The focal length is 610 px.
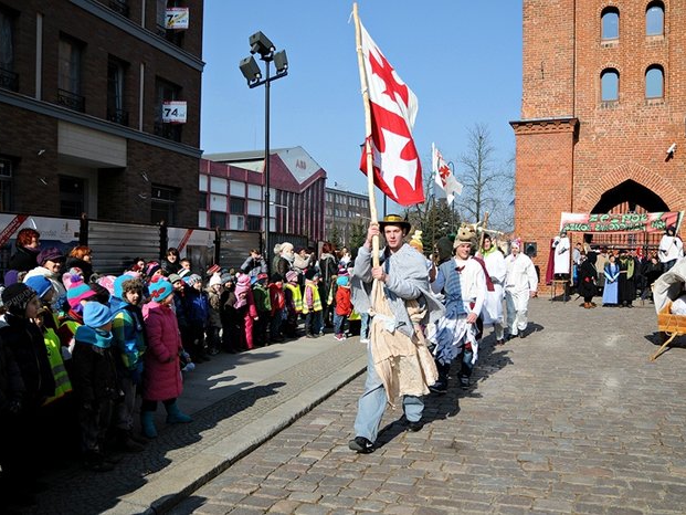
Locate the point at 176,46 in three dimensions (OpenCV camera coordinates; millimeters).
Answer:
(-5705, -7206, 21002)

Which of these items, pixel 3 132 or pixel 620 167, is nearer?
pixel 3 132

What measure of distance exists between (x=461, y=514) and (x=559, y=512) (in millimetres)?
657

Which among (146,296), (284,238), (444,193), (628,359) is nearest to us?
(146,296)

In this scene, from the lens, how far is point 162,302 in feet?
19.4

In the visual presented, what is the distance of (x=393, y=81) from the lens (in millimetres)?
6045

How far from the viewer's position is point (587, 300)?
1951 cm

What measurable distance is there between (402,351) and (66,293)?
3.28m

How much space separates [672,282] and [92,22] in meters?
16.1

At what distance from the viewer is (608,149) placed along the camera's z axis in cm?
2455

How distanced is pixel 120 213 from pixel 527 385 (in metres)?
14.5

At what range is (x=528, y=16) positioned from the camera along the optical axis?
25.3 meters

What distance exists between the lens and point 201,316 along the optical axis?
9.01 meters

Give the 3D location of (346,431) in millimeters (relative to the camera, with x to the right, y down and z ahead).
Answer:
(34, 1721, 6010)

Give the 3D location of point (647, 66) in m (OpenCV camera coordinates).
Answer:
(12.38, -7.74, 24.27)

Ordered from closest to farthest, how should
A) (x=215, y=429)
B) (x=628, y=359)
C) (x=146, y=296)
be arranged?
1. (x=215, y=429)
2. (x=146, y=296)
3. (x=628, y=359)

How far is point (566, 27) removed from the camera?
24.7 m

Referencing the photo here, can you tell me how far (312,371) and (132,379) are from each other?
362cm

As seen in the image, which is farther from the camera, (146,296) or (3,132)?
(3,132)

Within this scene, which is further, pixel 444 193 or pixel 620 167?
pixel 620 167

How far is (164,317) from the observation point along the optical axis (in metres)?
5.86

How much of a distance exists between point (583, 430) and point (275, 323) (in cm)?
654

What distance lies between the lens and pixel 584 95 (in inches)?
979
